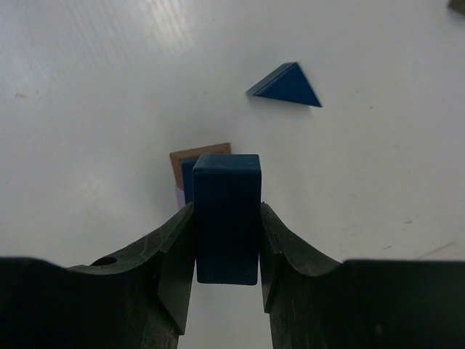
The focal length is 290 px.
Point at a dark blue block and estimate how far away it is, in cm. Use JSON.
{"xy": [227, 178], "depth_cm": 12.2}
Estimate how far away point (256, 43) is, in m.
0.226
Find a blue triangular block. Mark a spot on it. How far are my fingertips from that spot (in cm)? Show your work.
Where the fingertips would meet: pixel (227, 209), depth ≈ 14.9 cm
Blue triangular block: pixel (286, 83), depth ≈ 21.2 cm
Forward = object depth - fingertip depth = 21.2 - 14.9 = 6.3 cm
Right of the fingertips ≈ 4.1 cm
Down from the fingertips ≈ -8.5 cm
Straight-line distance = √(forward² + right² + down²) = √(6.3² + 4.1² + (-8.5)²) = 11.3 cm
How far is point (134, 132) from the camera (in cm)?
23.2
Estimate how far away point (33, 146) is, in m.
0.222
